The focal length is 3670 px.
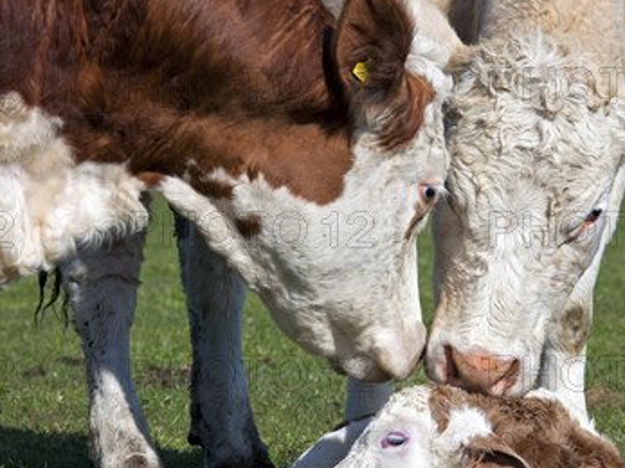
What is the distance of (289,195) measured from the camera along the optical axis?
1174cm

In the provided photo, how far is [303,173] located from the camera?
462 inches

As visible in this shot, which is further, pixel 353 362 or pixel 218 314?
pixel 218 314

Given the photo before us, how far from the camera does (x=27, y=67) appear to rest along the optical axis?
1113 cm

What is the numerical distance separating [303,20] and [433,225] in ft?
8.30

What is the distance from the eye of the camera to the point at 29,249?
11.6 meters

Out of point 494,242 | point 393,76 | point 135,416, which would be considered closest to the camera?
point 393,76

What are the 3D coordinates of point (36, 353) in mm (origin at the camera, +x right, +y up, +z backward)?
(-1878, -816, -25019)

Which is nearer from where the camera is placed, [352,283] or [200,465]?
[352,283]

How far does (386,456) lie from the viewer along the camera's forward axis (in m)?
11.8

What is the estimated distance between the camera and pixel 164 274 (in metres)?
36.5

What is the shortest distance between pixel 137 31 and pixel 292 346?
15.0m

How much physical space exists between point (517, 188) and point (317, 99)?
2179 mm

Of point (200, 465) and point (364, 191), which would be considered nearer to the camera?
point (364, 191)

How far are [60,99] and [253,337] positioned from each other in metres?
15.5

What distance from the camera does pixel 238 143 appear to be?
1163 cm

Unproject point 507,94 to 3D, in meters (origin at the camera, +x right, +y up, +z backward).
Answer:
(0.74, 0.53, -14.02)

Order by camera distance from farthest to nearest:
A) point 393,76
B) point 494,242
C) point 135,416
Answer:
point 135,416 > point 494,242 > point 393,76

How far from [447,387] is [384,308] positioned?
370mm

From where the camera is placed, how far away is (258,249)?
12.0 meters

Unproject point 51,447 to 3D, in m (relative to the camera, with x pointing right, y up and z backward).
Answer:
(-1.28, -1.04, -17.94)

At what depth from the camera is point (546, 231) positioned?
13769 mm

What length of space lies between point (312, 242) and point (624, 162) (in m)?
3.14
